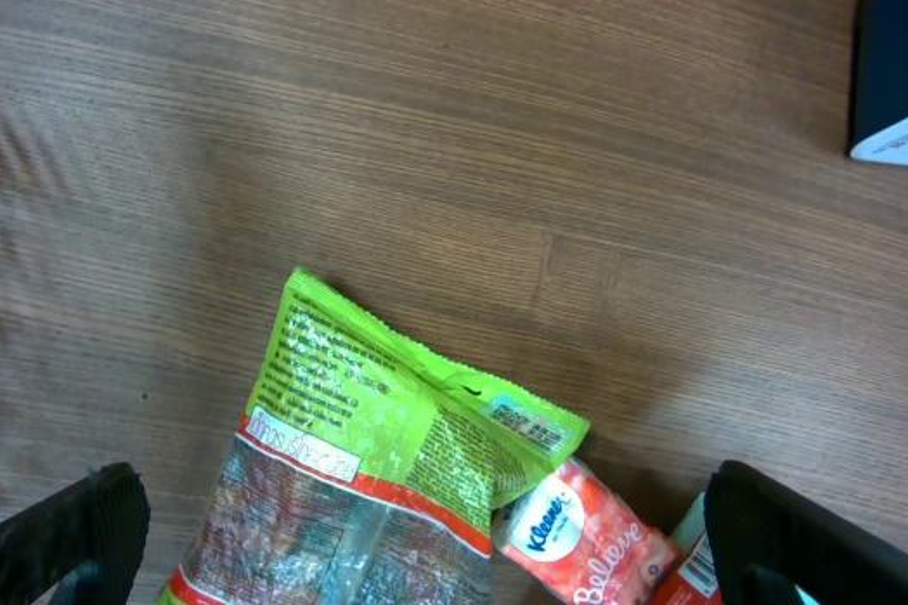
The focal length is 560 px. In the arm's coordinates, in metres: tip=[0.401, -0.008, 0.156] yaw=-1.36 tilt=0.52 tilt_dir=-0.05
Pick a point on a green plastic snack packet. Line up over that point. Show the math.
Green plastic snack packet: pixel (395, 441)
Where the gripper would land: (377, 393)
Gap right in the picture ≈ 0.008 m
Gap up in the picture ≈ -0.018 m
Picture right, in the arm's axes = (cos(yaw), sin(yaw)) = (cos(-1.36), sin(-1.36)) = (0.209, -0.978)
Picture up, in the arm's axes = (-sin(yaw), cos(yaw)) = (0.978, 0.209)
Move = gap right × picture right + gap up × picture up = 0.008 × (0.209, -0.978) + (-0.018) × (0.978, 0.209) = (-0.016, -0.012) m
Goal = tip + move = (0.401, -0.008) + (-0.016, -0.012) = (0.385, -0.020) m
Distance to move = √((-0.016)² + (-0.012)²) = 0.02000 m
Lined up before the move (within 0.02 m)? 0.02000 ≥ 0.02, so no
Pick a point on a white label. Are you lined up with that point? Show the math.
White label: pixel (544, 529)
Where the gripper would land: (377, 393)
Gap right in the picture ≈ 0.075 m
Gap up in the picture ≈ -0.061 m
Picture right, in the arm's axes = (cos(yaw), sin(yaw)) = (cos(-1.36), sin(-1.36)) = (0.209, -0.978)
Picture up, in the arm's axes = (-sin(yaw), cos(yaw)) = (0.978, 0.209)
Move = gap right × picture right + gap up × picture up = 0.075 × (0.209, -0.978) + (-0.061) × (0.978, 0.209) = (-0.044, -0.086) m
Goal = tip + move = (0.401, -0.008) + (-0.044, -0.086) = (0.357, -0.094) m
Distance to move = √((-0.044)² + (-0.086)²) = 0.097 m
Lined up (within 0.02 m)? 0.097 ≥ 0.02, so no
